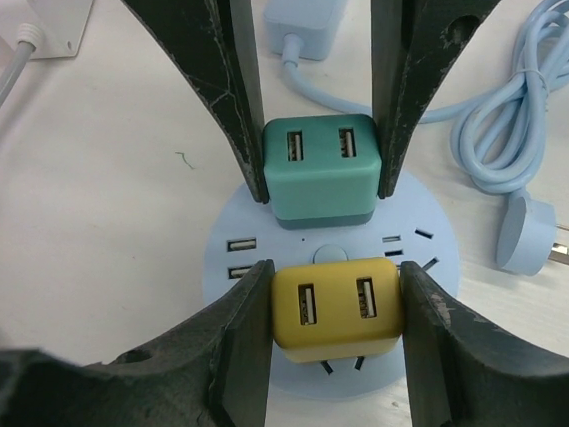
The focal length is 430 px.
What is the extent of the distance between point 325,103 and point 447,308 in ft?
0.632

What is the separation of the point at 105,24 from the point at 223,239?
8.62 inches

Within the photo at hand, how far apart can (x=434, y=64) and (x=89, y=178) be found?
207 millimetres

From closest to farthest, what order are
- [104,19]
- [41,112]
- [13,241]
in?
[13,241], [41,112], [104,19]

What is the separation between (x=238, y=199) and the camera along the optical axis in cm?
19.4

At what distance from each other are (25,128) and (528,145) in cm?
28.8

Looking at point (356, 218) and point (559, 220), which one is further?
point (559, 220)

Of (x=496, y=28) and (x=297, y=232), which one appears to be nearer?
(x=297, y=232)

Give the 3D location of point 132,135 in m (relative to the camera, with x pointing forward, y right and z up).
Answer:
(0.268, -0.088, 0.046)

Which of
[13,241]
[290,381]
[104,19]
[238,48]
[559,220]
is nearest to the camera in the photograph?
[238,48]

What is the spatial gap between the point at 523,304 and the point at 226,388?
0.562ft

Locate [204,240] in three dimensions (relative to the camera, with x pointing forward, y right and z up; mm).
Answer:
(228, -40, -14)

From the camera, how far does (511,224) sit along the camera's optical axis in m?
0.196

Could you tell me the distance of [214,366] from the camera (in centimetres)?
7.5

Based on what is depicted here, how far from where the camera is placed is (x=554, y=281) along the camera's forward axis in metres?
0.199

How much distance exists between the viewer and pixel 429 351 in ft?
0.296

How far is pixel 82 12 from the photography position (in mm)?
316

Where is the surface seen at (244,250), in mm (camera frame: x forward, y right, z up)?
(185, -16, -15)

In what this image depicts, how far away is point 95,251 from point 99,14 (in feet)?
0.626

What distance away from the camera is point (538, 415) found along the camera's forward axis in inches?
1.79

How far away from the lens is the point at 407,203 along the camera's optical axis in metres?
0.185

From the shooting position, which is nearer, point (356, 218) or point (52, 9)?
point (356, 218)

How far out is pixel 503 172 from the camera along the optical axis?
0.210 m
